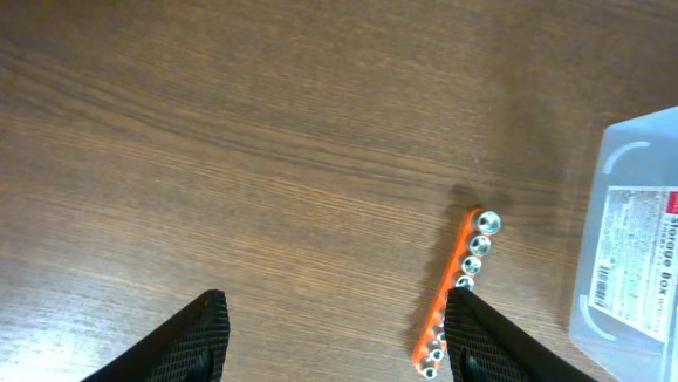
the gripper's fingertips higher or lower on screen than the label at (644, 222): lower
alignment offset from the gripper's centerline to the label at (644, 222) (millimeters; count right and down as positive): (+169, +43)
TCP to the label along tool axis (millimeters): 105
